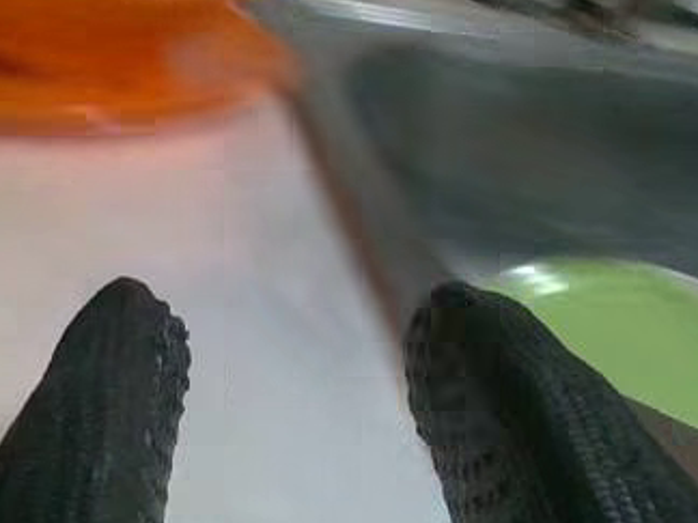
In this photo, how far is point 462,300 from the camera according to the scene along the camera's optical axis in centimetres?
9.6

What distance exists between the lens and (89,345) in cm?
8.5

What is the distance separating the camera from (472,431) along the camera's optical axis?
0.284 ft

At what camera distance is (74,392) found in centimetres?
7.5

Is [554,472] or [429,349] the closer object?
[554,472]

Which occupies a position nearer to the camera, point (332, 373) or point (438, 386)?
point (438, 386)

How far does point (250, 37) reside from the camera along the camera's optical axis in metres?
0.399

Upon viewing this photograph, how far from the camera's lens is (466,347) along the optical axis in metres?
0.089

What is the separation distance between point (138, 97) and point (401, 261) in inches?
4.81

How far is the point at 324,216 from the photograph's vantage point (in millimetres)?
302

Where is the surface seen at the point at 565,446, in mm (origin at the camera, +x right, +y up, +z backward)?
(17, -15, -71)

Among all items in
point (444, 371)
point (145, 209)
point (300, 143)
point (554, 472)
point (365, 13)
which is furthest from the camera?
point (365, 13)

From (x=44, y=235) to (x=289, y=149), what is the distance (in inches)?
4.79

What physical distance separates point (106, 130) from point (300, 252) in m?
0.096

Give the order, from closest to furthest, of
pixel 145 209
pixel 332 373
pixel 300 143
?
pixel 332 373 → pixel 145 209 → pixel 300 143

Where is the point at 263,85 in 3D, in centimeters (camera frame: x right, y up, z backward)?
(-3.8, 7.8, -38.5)

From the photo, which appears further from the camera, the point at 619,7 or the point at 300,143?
the point at 619,7

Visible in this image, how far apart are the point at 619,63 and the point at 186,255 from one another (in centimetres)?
40.9

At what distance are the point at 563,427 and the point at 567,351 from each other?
0.014 metres

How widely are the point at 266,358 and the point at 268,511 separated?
2.20 inches

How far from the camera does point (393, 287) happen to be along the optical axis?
272mm

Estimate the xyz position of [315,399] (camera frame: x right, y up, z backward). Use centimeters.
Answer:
(-0.9, -3.4, -21.4)

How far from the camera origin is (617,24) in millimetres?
599
